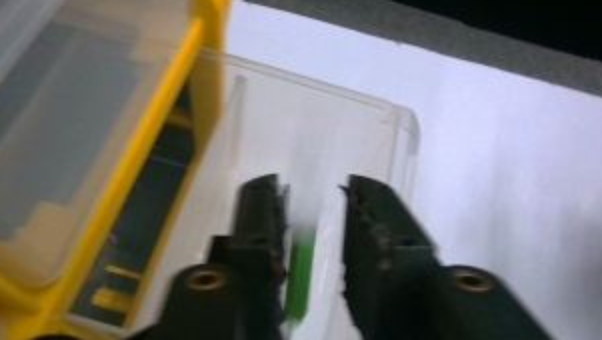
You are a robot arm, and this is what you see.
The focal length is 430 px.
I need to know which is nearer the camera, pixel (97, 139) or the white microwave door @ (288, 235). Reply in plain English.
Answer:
I don't see any white microwave door in this image.
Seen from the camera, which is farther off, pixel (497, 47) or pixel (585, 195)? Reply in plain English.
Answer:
It would be pixel (497, 47).
